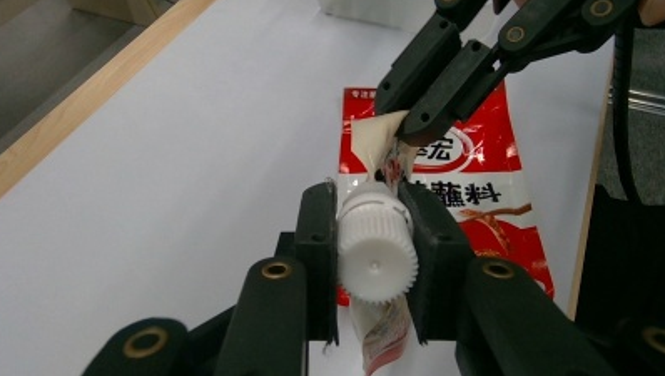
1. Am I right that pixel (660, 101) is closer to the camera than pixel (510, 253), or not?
no
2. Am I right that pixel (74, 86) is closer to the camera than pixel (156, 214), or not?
no
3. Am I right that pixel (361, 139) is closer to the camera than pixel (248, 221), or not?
yes
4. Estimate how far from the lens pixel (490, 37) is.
Close to 409 millimetres.
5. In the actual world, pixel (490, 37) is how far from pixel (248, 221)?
About 334 millimetres, straight-line.
